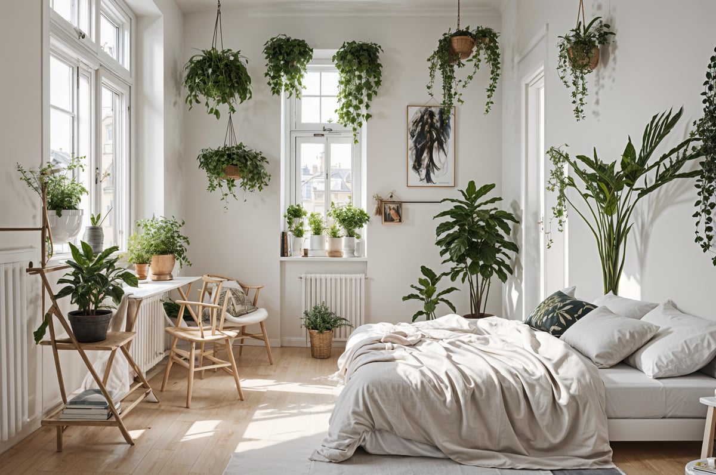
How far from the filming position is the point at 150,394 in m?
3.63

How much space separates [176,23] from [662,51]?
417cm

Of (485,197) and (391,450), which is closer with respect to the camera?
(391,450)

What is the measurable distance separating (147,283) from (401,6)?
11.4ft

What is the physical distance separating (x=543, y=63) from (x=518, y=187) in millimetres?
1111

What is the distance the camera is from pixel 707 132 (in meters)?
2.34

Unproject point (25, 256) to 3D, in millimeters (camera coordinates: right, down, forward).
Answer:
(-1740, 98, 2803)

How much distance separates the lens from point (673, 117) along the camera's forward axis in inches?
105

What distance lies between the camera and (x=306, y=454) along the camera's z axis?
275cm

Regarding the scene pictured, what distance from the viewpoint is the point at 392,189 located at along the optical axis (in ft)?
17.4

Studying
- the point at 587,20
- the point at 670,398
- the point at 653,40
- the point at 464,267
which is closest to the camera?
the point at 670,398

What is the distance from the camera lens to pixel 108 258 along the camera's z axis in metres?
4.14

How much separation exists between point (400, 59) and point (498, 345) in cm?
324

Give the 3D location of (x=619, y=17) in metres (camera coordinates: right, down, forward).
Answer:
(1.56, -1.31, 3.19)

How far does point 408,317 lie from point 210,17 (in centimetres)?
356

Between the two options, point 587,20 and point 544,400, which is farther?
point 587,20

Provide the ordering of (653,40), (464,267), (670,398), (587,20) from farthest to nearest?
(464,267)
(587,20)
(653,40)
(670,398)

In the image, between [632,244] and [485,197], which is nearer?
[632,244]

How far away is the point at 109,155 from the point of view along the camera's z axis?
14.1ft

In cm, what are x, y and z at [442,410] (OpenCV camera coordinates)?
(40, 81, 251)

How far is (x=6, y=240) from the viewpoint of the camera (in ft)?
9.05

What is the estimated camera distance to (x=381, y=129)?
5301 millimetres

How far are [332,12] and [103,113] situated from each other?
239 centimetres
